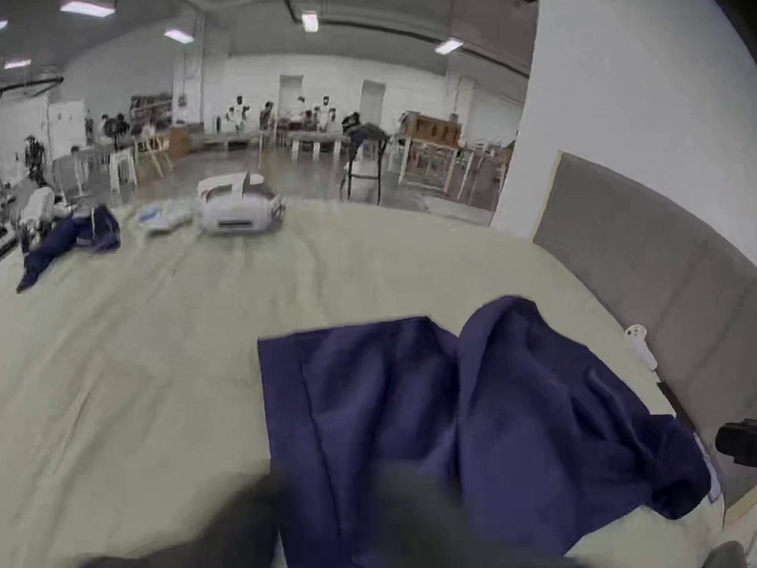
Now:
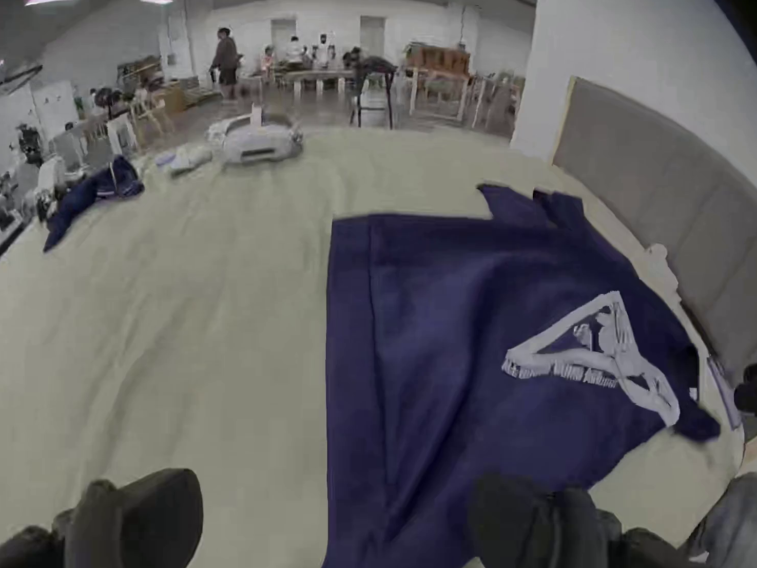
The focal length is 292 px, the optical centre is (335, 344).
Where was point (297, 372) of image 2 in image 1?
[232, 474]
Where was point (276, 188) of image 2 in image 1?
[246, 267]
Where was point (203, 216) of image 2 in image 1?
[170, 288]
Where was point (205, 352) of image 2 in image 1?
[149, 439]
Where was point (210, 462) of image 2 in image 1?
[144, 548]
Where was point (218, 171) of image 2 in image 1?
[194, 237]
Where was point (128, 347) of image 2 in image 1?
[81, 418]
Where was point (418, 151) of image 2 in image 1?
[394, 232]
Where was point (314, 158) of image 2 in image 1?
[291, 235]
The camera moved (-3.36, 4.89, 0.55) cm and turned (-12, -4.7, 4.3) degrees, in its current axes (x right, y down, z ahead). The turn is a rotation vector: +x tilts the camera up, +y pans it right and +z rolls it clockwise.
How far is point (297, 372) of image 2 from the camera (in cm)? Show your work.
In image 1: (232, 474)
Lens distortion: too large to triangulate
Depth ≈ 27.3 cm
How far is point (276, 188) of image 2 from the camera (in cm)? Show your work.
In image 1: (246, 267)
Lens distortion: too large to triangulate
Depth ≈ 49.7 cm
